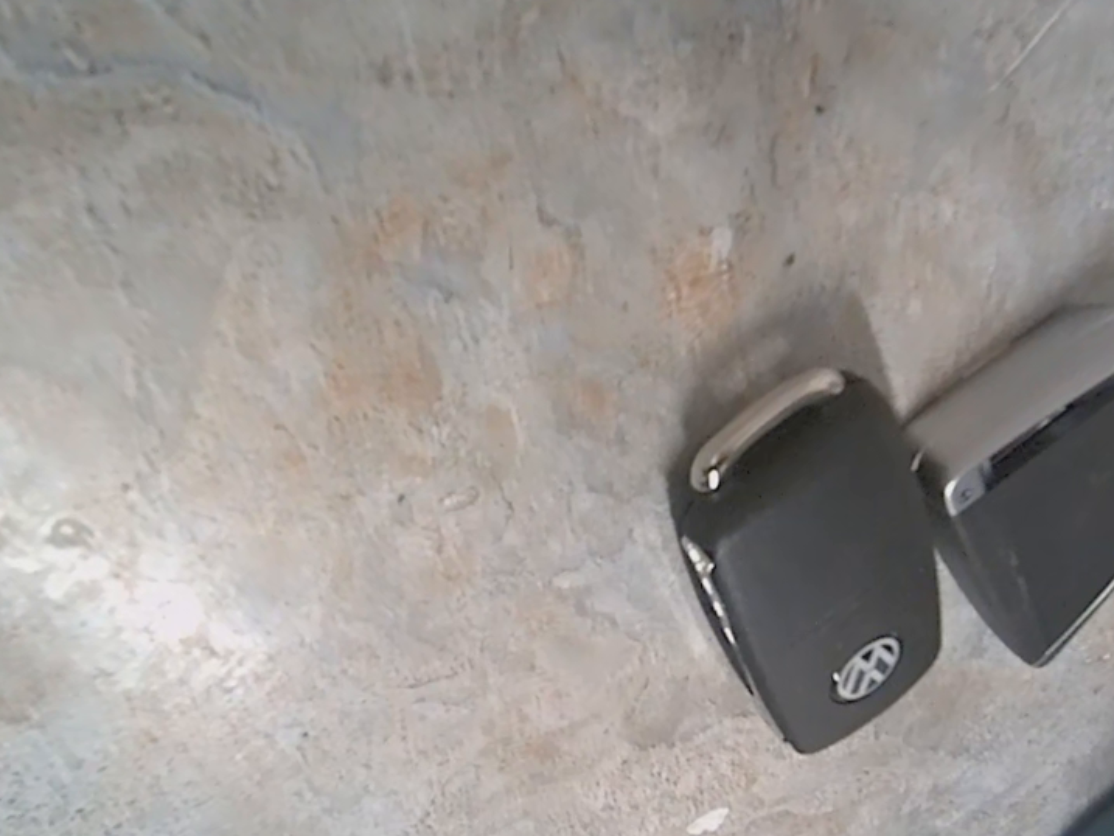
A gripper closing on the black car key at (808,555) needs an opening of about 0.034 metres.
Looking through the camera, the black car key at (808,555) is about 0.140 metres away.
